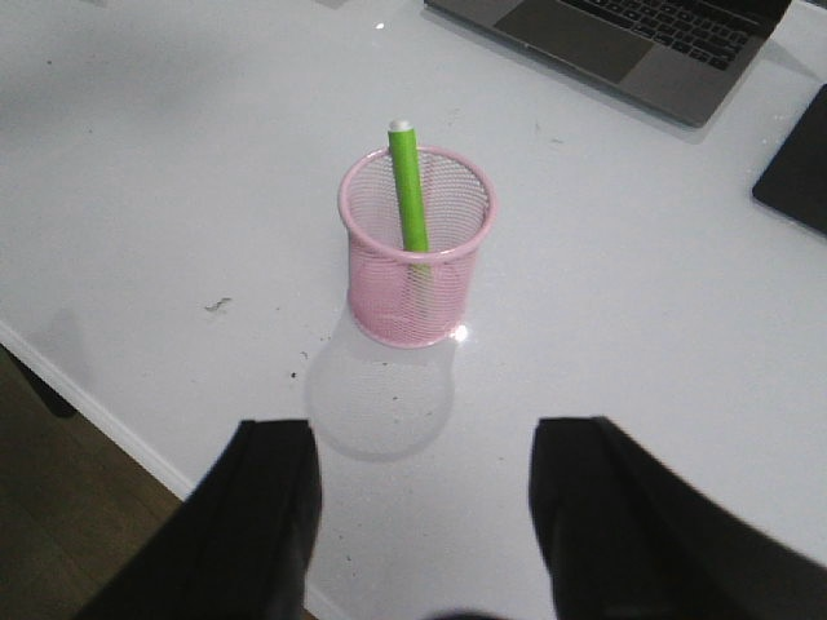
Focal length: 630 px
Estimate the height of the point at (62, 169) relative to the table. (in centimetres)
0.0 centimeters
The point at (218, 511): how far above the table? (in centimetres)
26.8 centimeters
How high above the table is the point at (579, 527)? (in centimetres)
27.3 centimeters
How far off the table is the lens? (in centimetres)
35.9 centimeters
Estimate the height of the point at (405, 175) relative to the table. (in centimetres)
10.9 centimeters
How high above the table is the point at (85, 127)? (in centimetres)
0.0 centimeters
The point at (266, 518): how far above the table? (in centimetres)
27.0 centimeters
